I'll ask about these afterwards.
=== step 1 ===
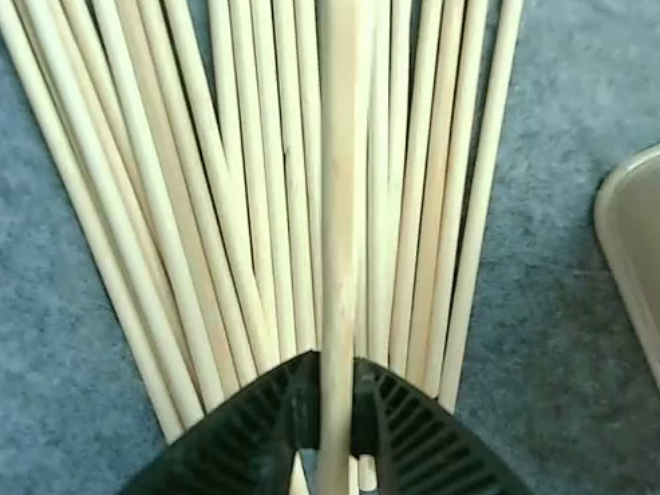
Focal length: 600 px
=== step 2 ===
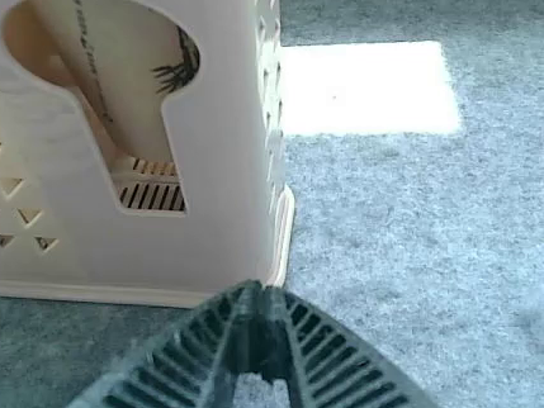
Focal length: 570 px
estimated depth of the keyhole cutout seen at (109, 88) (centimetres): 15.7
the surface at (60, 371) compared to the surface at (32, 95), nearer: surface at (32, 95)
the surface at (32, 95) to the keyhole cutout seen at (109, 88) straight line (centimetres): 2.0
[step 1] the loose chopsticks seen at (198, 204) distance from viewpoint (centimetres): 17.2
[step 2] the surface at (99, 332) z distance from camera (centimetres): 22.2
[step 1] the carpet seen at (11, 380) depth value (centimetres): 17.7
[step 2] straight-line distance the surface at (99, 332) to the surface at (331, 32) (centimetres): 23.3
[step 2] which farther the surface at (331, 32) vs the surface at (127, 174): surface at (331, 32)
